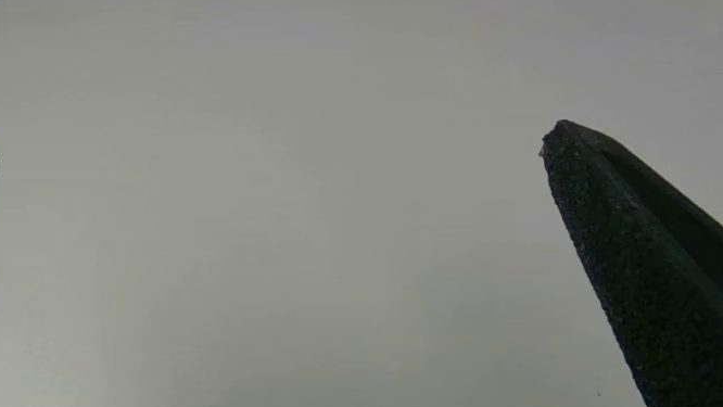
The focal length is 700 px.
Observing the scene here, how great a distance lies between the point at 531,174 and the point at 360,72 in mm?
101

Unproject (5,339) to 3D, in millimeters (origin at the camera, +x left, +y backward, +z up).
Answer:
(125, -231, -49)

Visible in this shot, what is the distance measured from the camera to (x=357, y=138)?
33.0 cm

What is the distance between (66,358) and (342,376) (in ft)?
0.311

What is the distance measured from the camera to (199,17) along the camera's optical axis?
0.392m

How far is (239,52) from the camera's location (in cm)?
37.0

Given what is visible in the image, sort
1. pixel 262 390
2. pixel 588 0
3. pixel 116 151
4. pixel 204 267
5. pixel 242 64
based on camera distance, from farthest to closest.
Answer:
pixel 588 0 → pixel 242 64 → pixel 116 151 → pixel 204 267 → pixel 262 390

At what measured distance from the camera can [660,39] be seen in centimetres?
42.2

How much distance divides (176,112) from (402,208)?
118mm

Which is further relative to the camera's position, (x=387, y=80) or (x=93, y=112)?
(x=387, y=80)

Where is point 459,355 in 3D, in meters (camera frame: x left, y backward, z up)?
(-0.032, -0.256, -0.052)

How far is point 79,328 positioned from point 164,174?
0.275 feet

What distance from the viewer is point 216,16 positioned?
15.48 inches

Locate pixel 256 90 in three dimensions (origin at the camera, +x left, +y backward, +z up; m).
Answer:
(0.053, -0.348, 0.057)

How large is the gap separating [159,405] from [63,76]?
19.5 cm

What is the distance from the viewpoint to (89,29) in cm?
37.1

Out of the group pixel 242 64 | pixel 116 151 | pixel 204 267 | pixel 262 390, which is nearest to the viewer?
pixel 262 390

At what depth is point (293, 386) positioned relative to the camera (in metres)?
0.237

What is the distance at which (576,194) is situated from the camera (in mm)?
119

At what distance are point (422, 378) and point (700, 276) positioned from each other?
0.534 ft

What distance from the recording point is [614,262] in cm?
10.9

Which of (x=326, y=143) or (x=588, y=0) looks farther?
(x=588, y=0)
